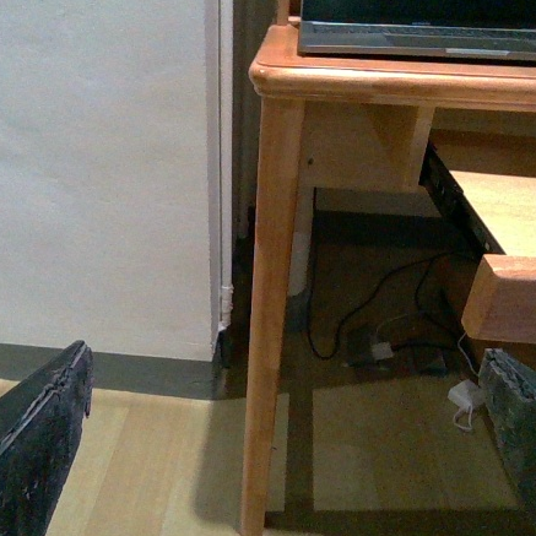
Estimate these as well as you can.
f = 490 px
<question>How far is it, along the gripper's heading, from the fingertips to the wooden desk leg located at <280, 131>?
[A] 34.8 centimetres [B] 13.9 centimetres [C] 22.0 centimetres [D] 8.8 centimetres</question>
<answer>[A] 34.8 centimetres</answer>
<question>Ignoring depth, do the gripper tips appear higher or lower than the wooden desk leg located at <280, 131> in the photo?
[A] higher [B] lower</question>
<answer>[B] lower</answer>
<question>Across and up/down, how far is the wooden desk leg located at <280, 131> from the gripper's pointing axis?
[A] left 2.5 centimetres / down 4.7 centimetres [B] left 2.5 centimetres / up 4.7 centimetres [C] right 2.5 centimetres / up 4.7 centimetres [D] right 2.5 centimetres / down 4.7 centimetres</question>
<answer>[D] right 2.5 centimetres / down 4.7 centimetres</answer>
